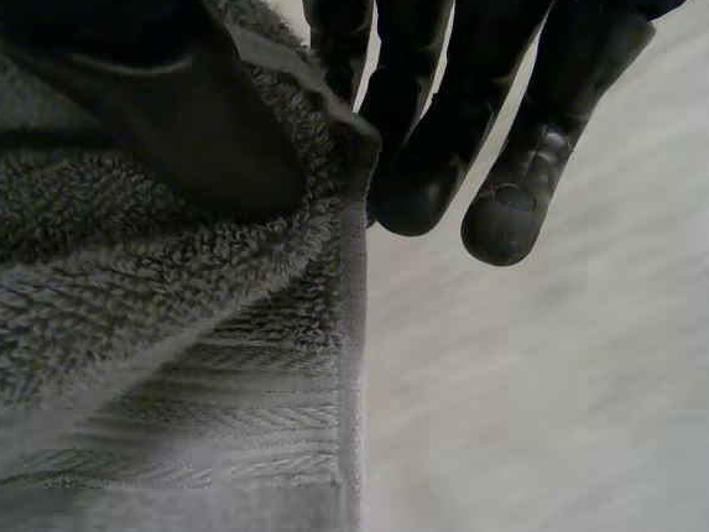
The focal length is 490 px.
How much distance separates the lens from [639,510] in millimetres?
478

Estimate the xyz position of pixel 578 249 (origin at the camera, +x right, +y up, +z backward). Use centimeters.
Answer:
(24.0, 1.8, -52.5)

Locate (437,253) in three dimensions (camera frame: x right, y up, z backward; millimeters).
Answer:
(97, 15, -573)

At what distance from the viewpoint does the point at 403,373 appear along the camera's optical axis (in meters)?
0.57

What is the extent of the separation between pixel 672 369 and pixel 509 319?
0.16 m

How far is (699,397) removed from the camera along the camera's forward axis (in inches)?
18.58

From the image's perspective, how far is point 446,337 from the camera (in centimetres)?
55.9

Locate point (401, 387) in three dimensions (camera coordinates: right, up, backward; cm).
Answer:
(5.5, -14.2, -56.9)

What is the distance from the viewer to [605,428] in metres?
0.50

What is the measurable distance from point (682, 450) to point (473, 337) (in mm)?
223

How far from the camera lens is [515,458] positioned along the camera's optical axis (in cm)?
51.9

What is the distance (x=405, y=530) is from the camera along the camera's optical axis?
0.55 metres

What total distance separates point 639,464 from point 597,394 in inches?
2.95

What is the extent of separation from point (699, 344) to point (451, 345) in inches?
9.50

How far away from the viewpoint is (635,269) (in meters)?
0.50

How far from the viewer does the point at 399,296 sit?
1.912ft

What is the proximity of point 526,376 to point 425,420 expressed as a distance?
122 millimetres

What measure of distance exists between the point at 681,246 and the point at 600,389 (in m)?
0.17
